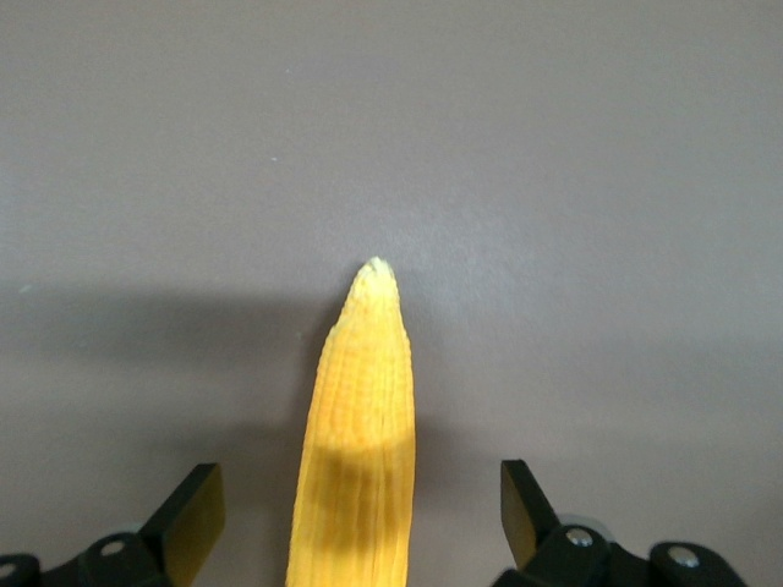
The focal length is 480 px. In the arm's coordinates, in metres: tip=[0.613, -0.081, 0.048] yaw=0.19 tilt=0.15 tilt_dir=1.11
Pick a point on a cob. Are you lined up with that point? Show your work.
Cob: pixel (361, 416)
Going straight down, the gripper lands at: (362, 458)
Gap right in the picture ~ 0.000 m
Gap up in the picture ~ 0.015 m
Picture right, in the arm's axes = (cos(yaw), sin(yaw)) = (cos(0.19), sin(0.19)) = (0.982, 0.189)
Picture up, in the arm's axes = (-sin(yaw), cos(yaw)) = (-0.189, 0.982)
Move = gap right * picture right + gap up * picture up = 0.000 * (0.982, 0.189) + 0.015 * (-0.189, 0.982) = (-0.003, 0.015) m
Goal = tip + move = (0.613, -0.081) + (-0.003, 0.015) = (0.610, -0.066) m
Distance to move = sqrt((-0.003)**2 + 0.015**2) = 0.015 m
Lined up (within 0.02 m)? 0.015 < 0.02, so yes
